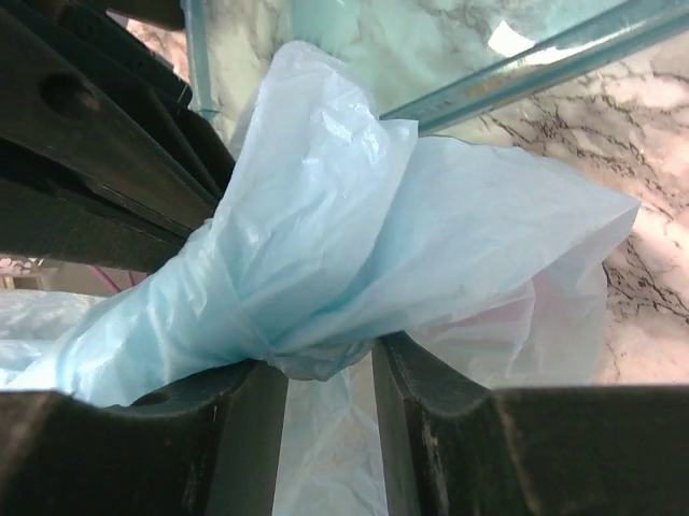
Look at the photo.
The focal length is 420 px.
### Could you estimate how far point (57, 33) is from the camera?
about 0.097 meters

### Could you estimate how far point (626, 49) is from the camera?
about 0.141 meters

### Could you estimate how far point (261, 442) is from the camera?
about 0.088 meters

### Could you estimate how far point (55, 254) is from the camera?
about 0.091 meters

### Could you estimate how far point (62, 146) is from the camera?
about 0.083 meters

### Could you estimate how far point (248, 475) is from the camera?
about 0.078 meters

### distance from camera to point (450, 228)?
about 0.114 meters

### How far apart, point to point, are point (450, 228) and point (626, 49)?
about 0.095 meters

